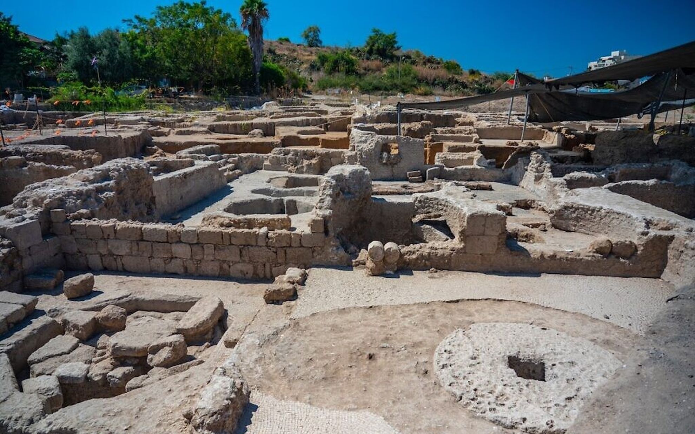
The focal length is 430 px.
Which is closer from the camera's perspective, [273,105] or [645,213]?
[645,213]

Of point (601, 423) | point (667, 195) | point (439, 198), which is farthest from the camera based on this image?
point (667, 195)

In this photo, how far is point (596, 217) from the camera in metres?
8.27

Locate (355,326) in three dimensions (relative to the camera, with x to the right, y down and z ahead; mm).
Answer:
(102, 1418, 5566)

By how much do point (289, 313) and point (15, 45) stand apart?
36.1m

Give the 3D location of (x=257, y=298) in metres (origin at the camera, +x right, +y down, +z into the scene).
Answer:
(-1.42, 1.29, 6.85)

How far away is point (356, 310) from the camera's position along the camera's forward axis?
19.6ft

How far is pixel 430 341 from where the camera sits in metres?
5.19

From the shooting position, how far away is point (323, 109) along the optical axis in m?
29.1

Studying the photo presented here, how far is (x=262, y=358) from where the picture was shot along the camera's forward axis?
494cm

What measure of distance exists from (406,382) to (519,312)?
2239 mm

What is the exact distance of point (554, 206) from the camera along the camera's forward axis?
9.18 meters

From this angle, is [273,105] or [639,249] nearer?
[639,249]

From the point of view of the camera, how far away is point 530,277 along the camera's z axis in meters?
6.97

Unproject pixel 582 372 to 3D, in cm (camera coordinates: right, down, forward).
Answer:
(240, 159, 441)

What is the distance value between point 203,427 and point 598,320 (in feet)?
16.3

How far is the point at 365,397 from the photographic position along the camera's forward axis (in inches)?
168

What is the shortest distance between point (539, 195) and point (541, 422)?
9325 mm

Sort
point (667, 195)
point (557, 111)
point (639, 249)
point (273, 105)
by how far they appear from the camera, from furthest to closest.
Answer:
point (273, 105)
point (557, 111)
point (667, 195)
point (639, 249)

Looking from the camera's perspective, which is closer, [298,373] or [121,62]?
[298,373]

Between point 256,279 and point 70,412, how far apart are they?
3.71 meters

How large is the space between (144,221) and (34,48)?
123 feet

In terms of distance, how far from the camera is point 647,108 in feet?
54.2
